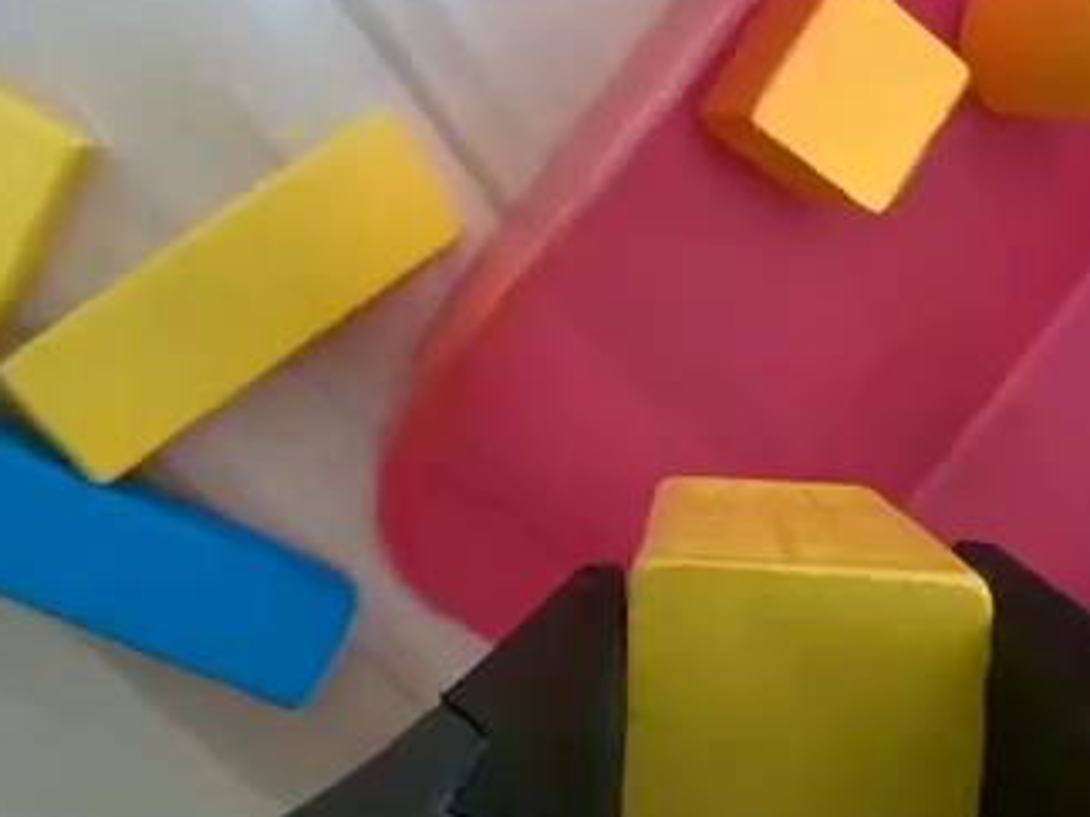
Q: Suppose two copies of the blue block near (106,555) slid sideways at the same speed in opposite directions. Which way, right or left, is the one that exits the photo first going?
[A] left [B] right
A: A
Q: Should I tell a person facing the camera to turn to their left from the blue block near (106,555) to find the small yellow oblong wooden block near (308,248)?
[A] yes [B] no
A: A
